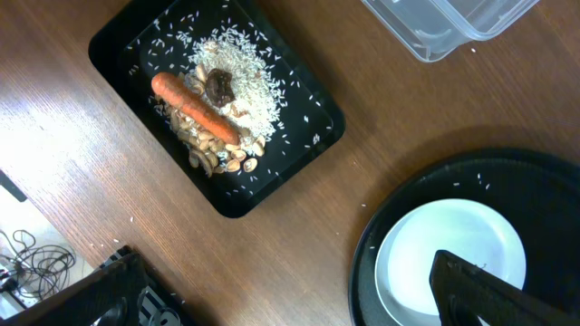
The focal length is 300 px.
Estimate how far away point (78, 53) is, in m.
0.373
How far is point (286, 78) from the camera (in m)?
0.366
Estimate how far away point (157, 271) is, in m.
0.401
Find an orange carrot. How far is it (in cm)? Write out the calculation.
Location: (169, 87)
Opposite edges: (155, 76), (238, 143)
Size in the image = sqrt((238 - 155)**2 + (143 - 76)**2) = 107 px
True size ~ 12.2 cm
Distance from the camera = focal length * true size / size in the image = 300 * 12.2 / 107 = 34.2 cm
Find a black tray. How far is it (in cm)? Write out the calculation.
Location: (118, 52)
Opposite edges: (156, 137), (278, 34)
Size in the image = sqrt((278 - 156)**2 + (137 - 34)**2) = 160 px
True size ~ 19.5 cm
Distance from the camera = focal length * true size / size in the image = 300 * 19.5 / 160 = 36.6 cm
